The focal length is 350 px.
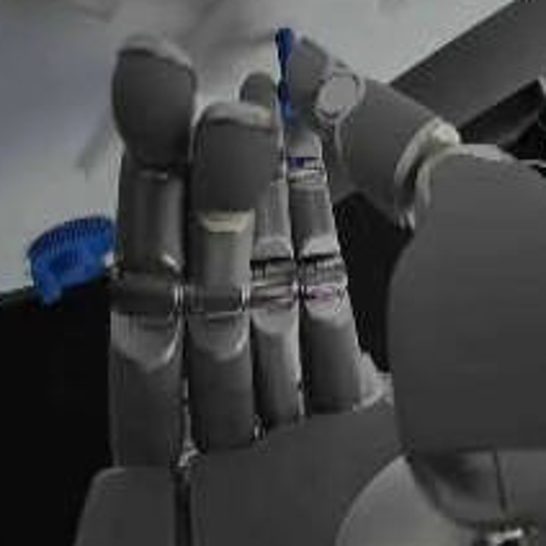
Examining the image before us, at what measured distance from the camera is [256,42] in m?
0.123

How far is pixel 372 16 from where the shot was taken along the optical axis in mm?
132

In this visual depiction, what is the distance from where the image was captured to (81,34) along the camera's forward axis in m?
0.089

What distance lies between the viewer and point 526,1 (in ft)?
0.556

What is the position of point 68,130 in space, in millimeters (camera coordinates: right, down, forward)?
(-86, -42, 126)

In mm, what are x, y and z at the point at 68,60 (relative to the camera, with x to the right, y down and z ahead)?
(-69, -50, 95)

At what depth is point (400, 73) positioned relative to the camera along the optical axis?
21.3cm

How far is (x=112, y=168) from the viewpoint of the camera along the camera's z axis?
16.7cm

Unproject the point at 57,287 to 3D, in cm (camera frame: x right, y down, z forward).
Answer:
(-15.4, 1.2, 22.9)

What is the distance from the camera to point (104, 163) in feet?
0.521

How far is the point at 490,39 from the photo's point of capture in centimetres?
21.6

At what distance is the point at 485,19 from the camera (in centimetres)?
18.1
